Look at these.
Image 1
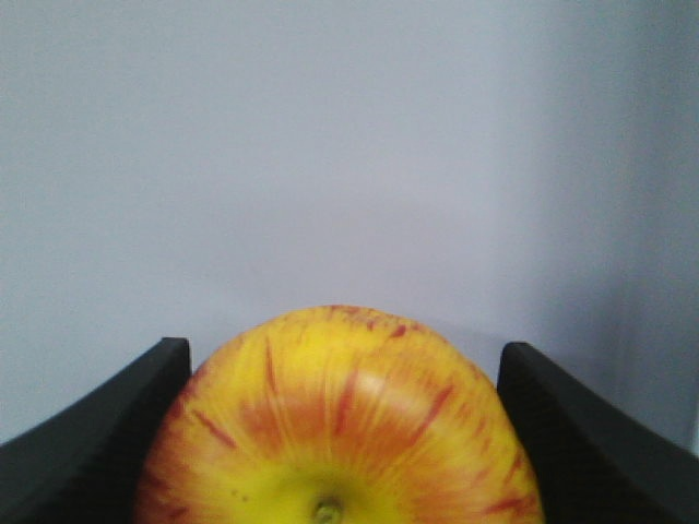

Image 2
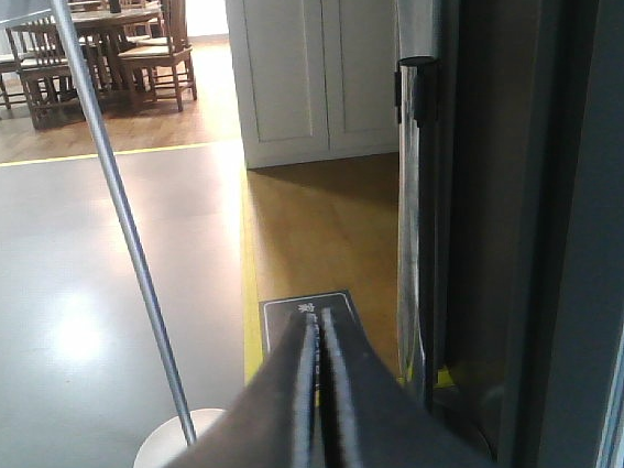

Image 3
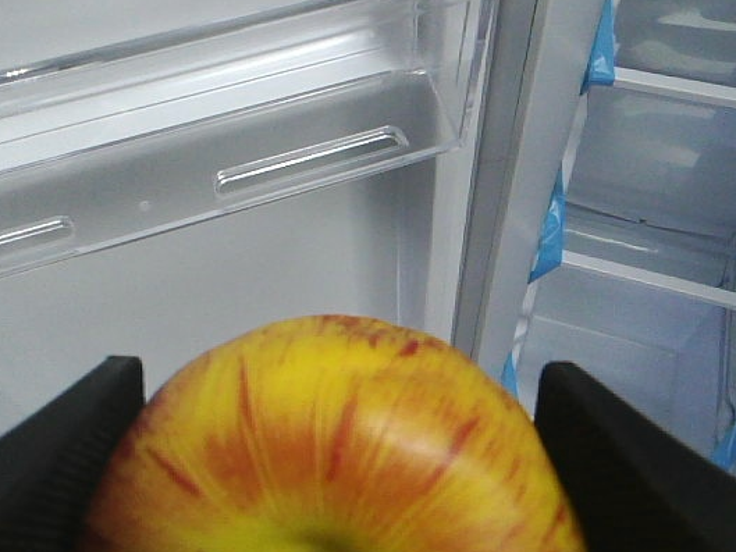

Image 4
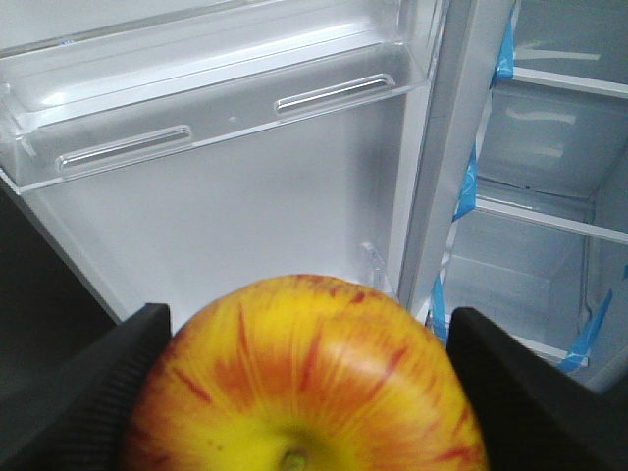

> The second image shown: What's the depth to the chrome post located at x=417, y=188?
The depth at the chrome post located at x=417, y=188 is 97 centimetres.
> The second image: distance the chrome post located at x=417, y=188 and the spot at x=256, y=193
The distance of the chrome post located at x=417, y=188 from the spot at x=256, y=193 is about 173 centimetres.
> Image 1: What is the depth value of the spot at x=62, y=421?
Measured from the camera, the spot at x=62, y=421 is 8 centimetres away.
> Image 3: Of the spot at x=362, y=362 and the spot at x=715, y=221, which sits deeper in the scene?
Seen from the camera, of the spot at x=362, y=362 and the spot at x=715, y=221 the further one is the spot at x=715, y=221.
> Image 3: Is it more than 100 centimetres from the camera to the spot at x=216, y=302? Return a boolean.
False
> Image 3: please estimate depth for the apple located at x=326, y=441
The distance between the camera and the apple located at x=326, y=441 comes out to 9 centimetres.
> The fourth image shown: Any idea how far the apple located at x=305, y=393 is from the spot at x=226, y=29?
distance from the apple located at x=305, y=393 to the spot at x=226, y=29 is roughly 29 centimetres
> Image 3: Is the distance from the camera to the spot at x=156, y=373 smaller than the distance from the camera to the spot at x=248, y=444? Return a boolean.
False
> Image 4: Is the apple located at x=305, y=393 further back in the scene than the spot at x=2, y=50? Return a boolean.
False
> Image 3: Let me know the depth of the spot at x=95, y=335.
The distance between the lens and the spot at x=95, y=335 is 43 centimetres.
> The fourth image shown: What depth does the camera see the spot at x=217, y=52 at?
From where the picture was taken, the spot at x=217, y=52 is about 32 centimetres away.
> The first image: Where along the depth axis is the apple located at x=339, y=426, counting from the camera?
Seen from the camera, the apple located at x=339, y=426 lies at a depth of 9 centimetres.
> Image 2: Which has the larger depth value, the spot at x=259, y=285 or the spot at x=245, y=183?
Seen from the camera, of the spot at x=259, y=285 and the spot at x=245, y=183 the further one is the spot at x=245, y=183.
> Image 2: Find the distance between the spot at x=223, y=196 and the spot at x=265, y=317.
Measured in 3D, the distance from the spot at x=223, y=196 to the spot at x=265, y=317 is 106 centimetres.
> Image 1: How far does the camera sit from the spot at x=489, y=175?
Relative to the camera, the spot at x=489, y=175 sits at a depth of 14 centimetres.
